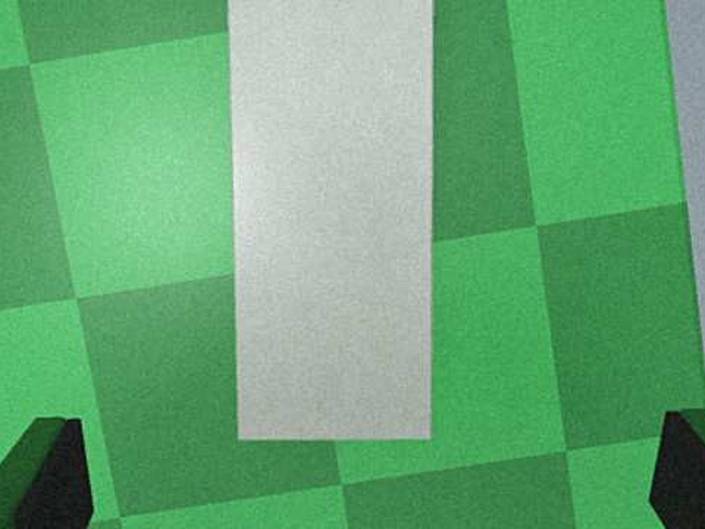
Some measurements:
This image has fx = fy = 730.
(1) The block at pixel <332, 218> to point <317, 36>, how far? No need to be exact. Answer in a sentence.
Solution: Going straight from the block at pixel <332, 218> to point <317, 36> covers 3 cm.
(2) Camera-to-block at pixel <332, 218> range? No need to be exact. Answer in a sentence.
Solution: By my estimate, the block at pixel <332, 218> is 12 cm from the camera.
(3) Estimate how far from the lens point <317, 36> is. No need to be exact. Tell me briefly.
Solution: The distance between the lens and point <317, 36> is 12 cm.
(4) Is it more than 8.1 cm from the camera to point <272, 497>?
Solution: yes
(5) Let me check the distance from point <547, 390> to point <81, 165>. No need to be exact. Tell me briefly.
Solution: Between point <547, 390> and point <81, 165>, the distance is 10 cm.
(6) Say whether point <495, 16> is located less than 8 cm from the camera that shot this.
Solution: no
